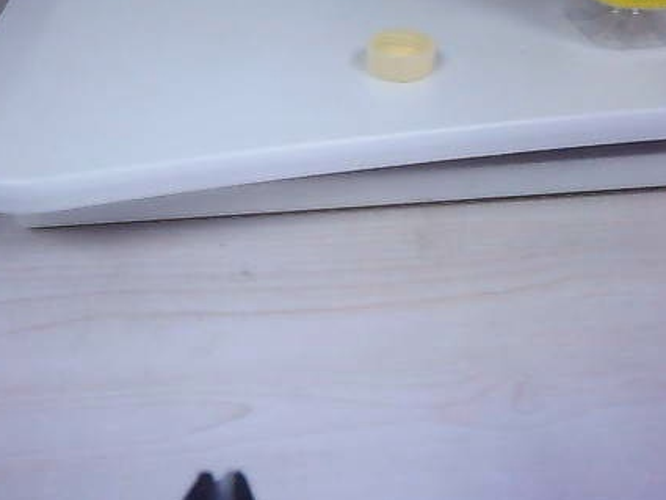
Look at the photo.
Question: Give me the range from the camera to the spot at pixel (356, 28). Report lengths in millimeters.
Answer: From the lens, the spot at pixel (356, 28) is about 387 millimeters away.

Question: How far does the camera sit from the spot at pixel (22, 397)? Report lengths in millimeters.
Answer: The spot at pixel (22, 397) sits 274 millimeters from the camera.

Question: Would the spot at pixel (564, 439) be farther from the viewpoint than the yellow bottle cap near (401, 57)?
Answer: no

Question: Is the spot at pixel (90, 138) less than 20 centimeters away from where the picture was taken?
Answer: no

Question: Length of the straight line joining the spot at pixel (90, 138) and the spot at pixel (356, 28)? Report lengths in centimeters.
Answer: The distance from the spot at pixel (90, 138) to the spot at pixel (356, 28) is 16.2 centimeters.

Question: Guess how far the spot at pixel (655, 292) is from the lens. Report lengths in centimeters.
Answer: In this image, the depth of the spot at pixel (655, 292) is roughly 32.1 centimeters.

